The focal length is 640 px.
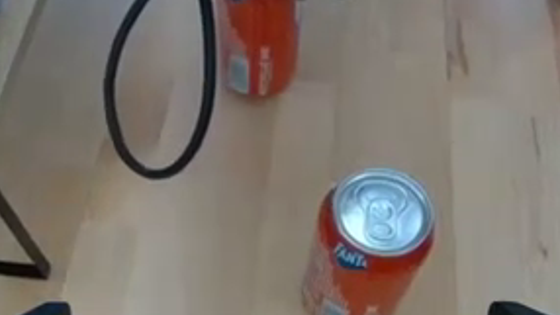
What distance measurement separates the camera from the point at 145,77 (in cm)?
55.6

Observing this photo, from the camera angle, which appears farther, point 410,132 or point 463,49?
point 463,49

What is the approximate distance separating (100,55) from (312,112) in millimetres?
197

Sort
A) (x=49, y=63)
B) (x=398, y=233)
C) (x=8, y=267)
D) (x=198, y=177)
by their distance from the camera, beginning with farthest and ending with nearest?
(x=49, y=63), (x=198, y=177), (x=8, y=267), (x=398, y=233)

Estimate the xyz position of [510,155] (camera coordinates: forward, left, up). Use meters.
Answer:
(0.527, -0.181, 0.000)

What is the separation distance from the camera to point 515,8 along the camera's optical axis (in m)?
0.620

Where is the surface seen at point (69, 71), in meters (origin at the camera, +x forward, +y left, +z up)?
(0.556, 0.188, 0.076)

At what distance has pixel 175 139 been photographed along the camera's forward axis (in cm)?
52.0

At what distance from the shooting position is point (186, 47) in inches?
22.71

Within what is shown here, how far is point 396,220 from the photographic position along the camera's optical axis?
0.349 metres

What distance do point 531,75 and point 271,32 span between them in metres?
0.241

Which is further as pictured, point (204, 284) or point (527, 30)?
point (527, 30)

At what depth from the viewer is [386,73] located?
56.9 cm

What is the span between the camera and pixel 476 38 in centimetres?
59.7

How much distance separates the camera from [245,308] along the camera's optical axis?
1.449 ft

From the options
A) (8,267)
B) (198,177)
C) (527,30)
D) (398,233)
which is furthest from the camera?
(527,30)

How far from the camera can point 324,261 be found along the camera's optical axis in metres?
0.367

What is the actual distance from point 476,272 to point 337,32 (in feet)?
0.821

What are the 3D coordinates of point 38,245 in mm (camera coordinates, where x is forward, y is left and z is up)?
(460, 183, -66)

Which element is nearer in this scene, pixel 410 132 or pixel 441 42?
pixel 410 132

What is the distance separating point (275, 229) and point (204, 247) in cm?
5.5

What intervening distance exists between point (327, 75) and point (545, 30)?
0.670ft

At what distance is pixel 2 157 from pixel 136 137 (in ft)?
0.363
